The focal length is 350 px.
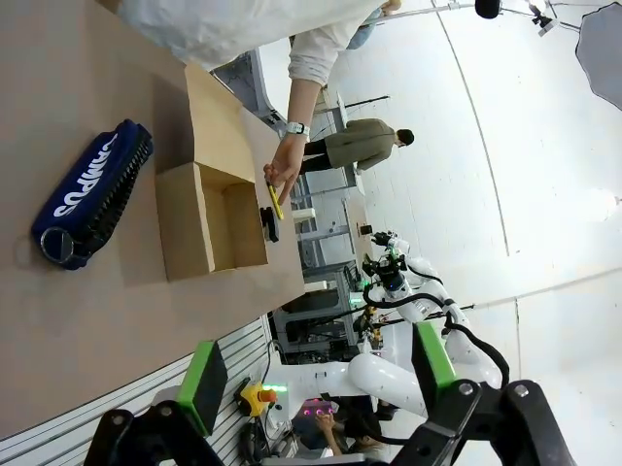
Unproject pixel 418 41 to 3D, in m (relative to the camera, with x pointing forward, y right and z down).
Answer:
(3.865, 1.352, -2.517)

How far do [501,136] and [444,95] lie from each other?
84.0cm

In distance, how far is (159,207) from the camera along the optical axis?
546mm

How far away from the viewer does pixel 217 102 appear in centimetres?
64.9

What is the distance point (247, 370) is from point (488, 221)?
11.906 ft

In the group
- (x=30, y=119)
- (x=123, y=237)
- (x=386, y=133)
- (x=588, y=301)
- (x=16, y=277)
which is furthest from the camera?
(x=588, y=301)

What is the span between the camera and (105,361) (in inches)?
14.88

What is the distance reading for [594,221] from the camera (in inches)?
129.88

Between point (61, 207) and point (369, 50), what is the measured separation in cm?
456.5

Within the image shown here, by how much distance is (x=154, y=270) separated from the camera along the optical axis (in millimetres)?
514

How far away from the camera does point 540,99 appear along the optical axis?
3439mm

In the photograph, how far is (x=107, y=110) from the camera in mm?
447

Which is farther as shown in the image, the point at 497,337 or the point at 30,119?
the point at 497,337

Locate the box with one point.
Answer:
(209, 219)

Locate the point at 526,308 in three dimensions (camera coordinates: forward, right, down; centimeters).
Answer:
(363.5, 256.6, 83.5)

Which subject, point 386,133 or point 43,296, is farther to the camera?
point 386,133

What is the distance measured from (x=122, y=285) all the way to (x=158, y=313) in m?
0.086

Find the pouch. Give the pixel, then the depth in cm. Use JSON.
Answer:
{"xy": [91, 195], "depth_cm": 32.3}

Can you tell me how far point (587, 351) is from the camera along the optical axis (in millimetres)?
3306
